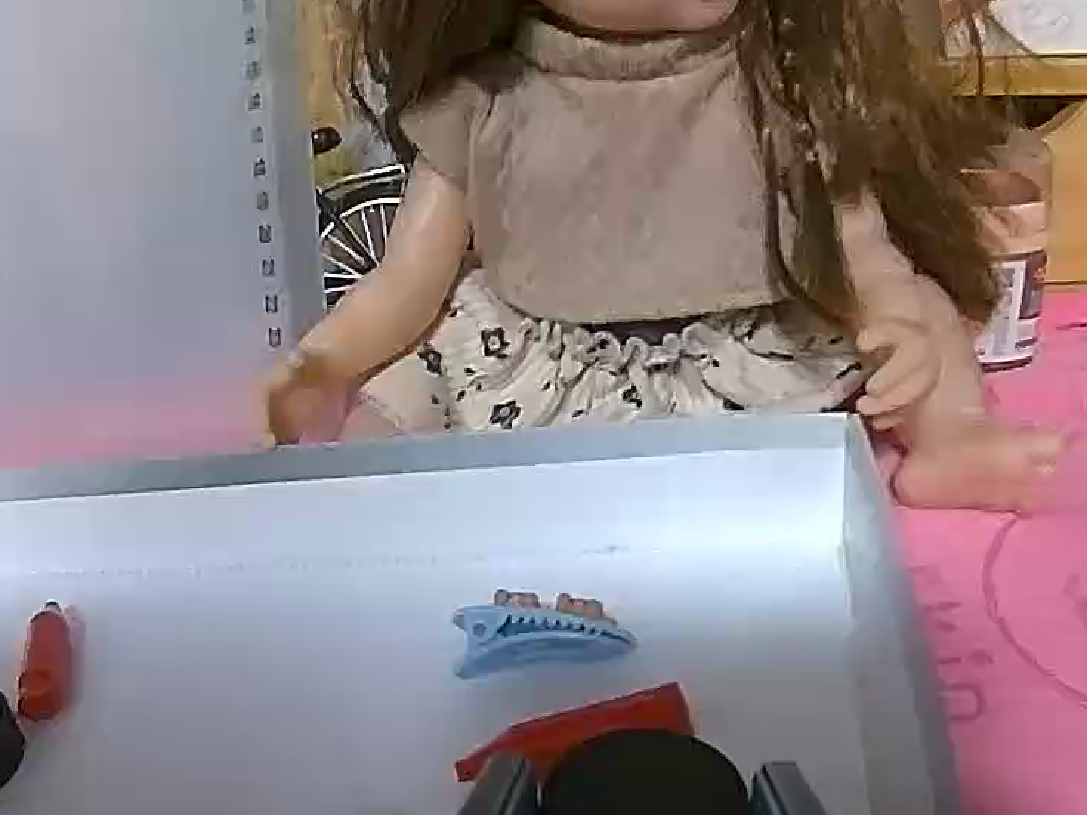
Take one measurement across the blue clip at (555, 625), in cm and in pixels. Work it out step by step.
Real size: about 3.0 cm
Edges: (466, 637), (610, 618)
Size in the image = sqrt((610 - 466)^2 + (637 - 618)^2) = 145 px
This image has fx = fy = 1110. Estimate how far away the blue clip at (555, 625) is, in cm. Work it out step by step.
Depth = focal length * real size / size in the image = 1110 * 3.0 / 145 = 23.0 cm
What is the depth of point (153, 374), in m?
0.314
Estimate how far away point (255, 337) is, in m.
0.308
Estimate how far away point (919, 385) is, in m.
0.245
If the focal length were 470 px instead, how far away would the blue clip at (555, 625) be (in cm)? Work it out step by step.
Depth = focal length * real size / size in the image = 470 * 3.0 / 145 = 9.7 cm
